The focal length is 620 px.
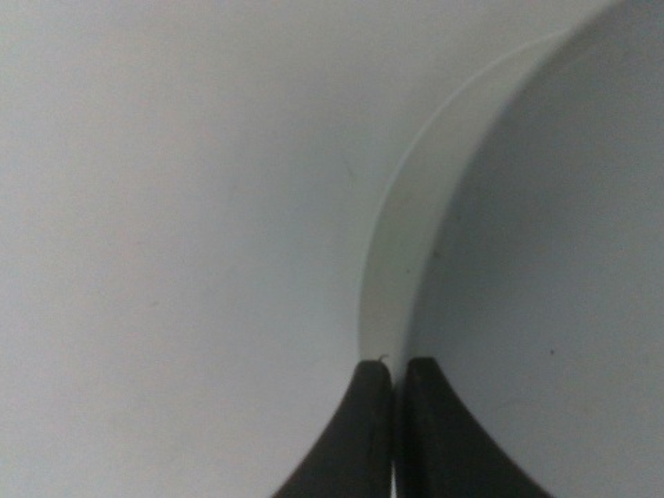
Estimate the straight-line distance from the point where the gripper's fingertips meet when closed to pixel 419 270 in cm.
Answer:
4.9

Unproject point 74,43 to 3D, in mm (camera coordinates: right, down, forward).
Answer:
(-71, -57, 182)

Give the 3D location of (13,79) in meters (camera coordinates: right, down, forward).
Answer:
(-0.087, -0.046, 0.179)

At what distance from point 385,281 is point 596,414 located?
0.232 feet

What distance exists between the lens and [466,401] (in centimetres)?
15.6

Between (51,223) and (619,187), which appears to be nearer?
(619,187)

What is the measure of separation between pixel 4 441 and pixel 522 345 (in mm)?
146

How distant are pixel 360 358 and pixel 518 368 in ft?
0.192

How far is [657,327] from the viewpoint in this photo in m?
0.164

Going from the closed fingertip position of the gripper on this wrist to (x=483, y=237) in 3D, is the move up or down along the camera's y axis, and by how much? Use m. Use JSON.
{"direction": "up", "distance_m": 0.032}

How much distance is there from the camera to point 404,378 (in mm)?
109

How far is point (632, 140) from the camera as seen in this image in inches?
6.02

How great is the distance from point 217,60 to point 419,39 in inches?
2.47

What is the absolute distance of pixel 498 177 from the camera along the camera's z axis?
0.150 m

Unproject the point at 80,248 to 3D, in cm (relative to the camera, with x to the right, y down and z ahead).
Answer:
(-7.1, 0.0, 18.5)

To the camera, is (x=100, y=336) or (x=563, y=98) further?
(x=100, y=336)

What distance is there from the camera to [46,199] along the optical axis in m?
0.183

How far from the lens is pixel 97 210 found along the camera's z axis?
185 millimetres

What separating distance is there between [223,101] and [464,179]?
0.077 meters

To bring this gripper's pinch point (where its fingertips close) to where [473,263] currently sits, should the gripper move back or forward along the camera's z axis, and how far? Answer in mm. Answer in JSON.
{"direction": "forward", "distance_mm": 34}

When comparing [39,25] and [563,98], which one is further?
[39,25]

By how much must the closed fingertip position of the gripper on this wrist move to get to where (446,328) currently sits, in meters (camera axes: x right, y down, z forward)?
(0.015, -0.009, 0.035)

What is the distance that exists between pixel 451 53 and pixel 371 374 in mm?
127

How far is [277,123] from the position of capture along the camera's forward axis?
19.2 centimetres

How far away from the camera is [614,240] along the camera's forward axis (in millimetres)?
157
